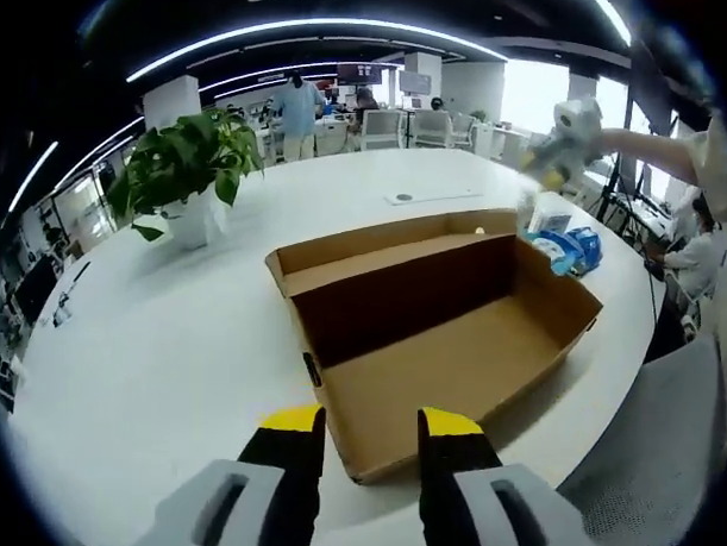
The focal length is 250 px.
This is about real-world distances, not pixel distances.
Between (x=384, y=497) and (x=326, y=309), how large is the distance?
17.8 centimetres

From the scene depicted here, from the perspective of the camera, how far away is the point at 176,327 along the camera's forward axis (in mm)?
294

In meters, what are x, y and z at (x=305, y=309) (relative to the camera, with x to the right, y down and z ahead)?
(-0.052, 0.032, 0.217)

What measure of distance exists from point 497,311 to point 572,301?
105 mm

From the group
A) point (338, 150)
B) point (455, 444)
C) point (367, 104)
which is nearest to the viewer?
point (455, 444)

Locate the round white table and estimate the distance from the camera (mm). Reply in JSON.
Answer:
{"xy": [158, 340], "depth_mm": 274}

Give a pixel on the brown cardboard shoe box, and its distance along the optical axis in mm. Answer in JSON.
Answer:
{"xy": [439, 340], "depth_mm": 266}

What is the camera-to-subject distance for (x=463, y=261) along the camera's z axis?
269 mm

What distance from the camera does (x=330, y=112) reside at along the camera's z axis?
4.530 m

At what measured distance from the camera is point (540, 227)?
0.426m

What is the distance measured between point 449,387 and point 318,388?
0.136m

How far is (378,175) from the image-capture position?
0.733 m

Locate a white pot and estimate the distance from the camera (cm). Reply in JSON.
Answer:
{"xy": [189, 224], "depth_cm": 42.4}

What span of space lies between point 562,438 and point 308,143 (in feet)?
9.841

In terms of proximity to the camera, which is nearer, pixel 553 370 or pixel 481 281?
pixel 553 370

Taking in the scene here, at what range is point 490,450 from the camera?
63 millimetres

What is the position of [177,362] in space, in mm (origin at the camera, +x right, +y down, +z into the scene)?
(-247, 111, 249)

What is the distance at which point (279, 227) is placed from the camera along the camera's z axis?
49.7 cm

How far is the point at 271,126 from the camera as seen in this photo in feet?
7.761

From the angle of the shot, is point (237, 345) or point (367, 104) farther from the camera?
point (367, 104)
